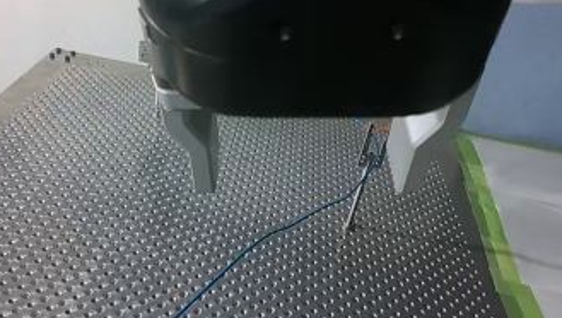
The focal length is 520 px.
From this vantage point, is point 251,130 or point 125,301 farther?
point 251,130

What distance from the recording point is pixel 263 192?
77.0 cm

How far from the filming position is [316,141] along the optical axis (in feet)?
3.06

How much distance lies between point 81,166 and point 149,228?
0.536 ft

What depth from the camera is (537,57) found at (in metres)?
1.31

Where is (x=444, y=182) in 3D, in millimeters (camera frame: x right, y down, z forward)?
(278, 39, 890)

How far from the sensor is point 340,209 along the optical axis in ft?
2.53

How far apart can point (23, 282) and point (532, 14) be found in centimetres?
135.7

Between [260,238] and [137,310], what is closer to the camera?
[137,310]

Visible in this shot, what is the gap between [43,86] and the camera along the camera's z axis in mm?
914

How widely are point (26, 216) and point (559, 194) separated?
0.88 metres

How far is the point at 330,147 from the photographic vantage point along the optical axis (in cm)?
91.7

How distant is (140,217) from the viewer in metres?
0.68

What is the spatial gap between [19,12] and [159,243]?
1.17m

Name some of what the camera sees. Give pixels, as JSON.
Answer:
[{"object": "blue cable", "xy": [253, 245]}]

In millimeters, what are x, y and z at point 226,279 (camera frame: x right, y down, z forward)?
(-65, 143, 613)

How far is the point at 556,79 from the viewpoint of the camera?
1274mm

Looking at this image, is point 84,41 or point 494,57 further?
point 84,41
